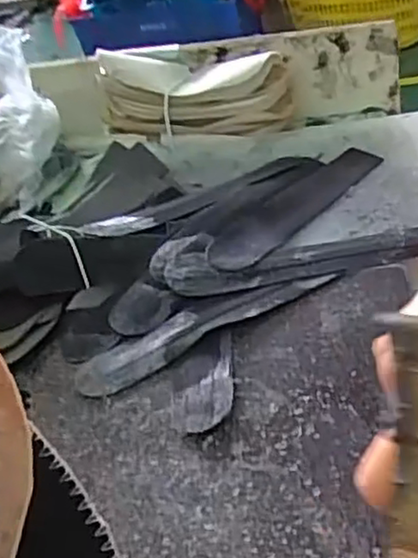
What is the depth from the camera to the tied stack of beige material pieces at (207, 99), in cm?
58.9
